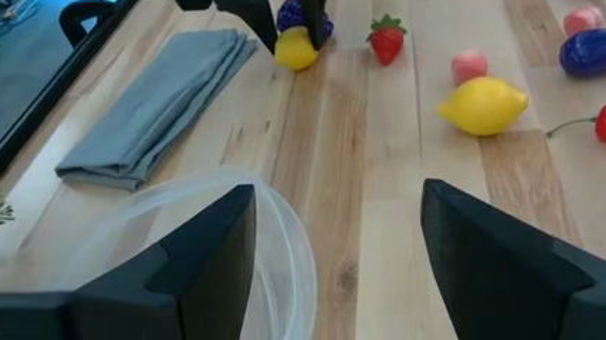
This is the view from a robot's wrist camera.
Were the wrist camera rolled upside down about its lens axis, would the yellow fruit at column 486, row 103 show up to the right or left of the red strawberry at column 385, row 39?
left

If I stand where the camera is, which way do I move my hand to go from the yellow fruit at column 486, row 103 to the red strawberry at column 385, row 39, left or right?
left

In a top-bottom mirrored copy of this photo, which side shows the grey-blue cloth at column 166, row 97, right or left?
left

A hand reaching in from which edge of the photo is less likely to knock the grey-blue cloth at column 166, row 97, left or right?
right

